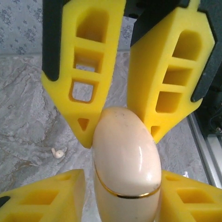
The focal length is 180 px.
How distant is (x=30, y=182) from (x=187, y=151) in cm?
31.4

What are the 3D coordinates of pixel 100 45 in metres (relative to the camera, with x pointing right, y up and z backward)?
(-0.004, 0.023, -0.063)

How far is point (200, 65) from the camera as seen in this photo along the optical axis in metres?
0.072

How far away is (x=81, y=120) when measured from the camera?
0.077 metres

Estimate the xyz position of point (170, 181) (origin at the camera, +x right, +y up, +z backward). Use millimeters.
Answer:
(24, -28, -72)

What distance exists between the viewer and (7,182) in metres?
0.339

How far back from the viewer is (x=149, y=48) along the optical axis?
77 mm

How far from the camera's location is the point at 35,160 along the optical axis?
1.198ft

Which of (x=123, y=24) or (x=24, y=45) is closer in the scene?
(x=123, y=24)

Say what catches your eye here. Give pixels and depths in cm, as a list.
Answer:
- case (124, 162): 6.1 cm

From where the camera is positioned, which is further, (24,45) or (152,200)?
(24,45)

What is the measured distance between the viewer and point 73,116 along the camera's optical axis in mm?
74

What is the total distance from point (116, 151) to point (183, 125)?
384 millimetres

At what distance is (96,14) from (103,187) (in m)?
0.060

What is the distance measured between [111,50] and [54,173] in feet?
1.094

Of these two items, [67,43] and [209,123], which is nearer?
[67,43]

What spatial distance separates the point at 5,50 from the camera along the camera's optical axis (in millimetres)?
686

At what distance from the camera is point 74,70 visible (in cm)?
6.6
